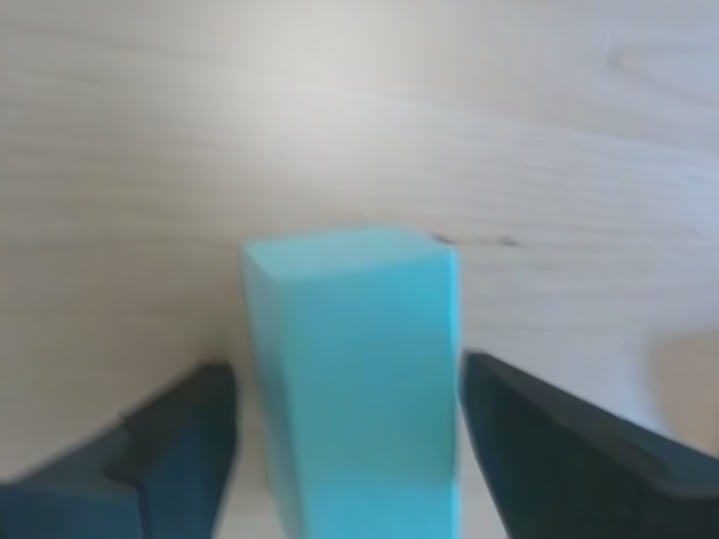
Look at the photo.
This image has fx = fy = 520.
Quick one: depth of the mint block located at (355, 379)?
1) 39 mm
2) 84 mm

2) 84 mm

